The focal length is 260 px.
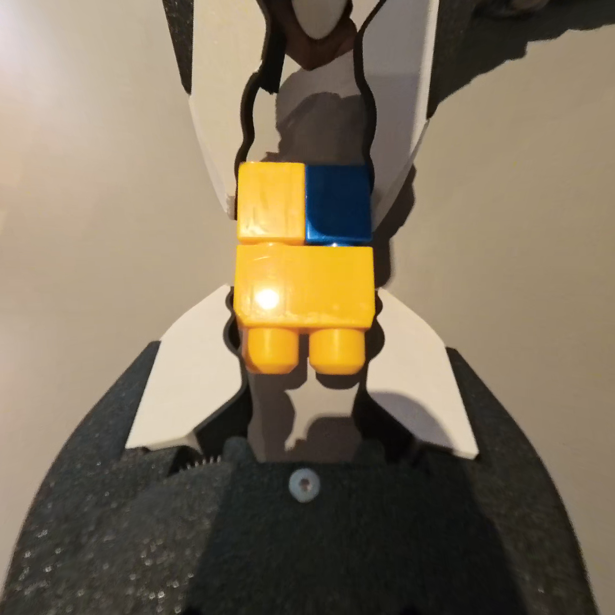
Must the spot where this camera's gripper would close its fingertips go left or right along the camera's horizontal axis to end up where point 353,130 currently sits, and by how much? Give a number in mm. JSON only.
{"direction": "right", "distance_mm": 34}

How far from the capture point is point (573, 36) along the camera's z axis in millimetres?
184

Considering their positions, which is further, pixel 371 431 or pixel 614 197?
pixel 614 197

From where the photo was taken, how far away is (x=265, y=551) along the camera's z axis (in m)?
0.041

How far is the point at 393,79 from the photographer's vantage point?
0.333 ft

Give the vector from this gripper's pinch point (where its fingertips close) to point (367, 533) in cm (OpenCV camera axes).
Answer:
(1.1, 4.8, -10.0)

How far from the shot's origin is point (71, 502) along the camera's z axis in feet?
0.162

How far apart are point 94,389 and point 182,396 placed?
144 millimetres

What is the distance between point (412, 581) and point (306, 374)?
4.70 inches

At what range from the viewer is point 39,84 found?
21.9cm

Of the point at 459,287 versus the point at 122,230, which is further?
the point at 122,230

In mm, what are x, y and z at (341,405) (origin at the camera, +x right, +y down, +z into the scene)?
(20, 58, 152)

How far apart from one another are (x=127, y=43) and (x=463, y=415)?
353mm

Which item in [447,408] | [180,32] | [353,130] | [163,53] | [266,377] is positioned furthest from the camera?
[163,53]

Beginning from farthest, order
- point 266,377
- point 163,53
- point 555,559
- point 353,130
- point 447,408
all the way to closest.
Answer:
point 163,53 → point 353,130 → point 266,377 → point 447,408 → point 555,559

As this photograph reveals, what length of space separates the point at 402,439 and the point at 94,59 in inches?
13.90

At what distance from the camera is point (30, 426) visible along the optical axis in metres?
0.165

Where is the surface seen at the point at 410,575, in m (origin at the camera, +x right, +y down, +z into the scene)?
(0.016, 0.041, 0.040)

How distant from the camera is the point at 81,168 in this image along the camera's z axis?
0.199 meters

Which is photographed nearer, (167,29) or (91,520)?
(91,520)

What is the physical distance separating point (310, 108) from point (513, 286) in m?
0.186

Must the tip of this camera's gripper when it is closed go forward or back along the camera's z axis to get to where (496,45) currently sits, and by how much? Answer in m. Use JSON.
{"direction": "forward", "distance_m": 0.045}

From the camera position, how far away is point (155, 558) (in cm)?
4.0

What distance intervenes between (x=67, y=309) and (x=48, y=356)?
0.108ft

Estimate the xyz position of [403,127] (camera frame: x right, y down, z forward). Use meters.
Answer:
(0.041, -0.077, 0.111)

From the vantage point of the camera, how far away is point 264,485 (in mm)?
49

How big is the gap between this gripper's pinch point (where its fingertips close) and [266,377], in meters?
0.060
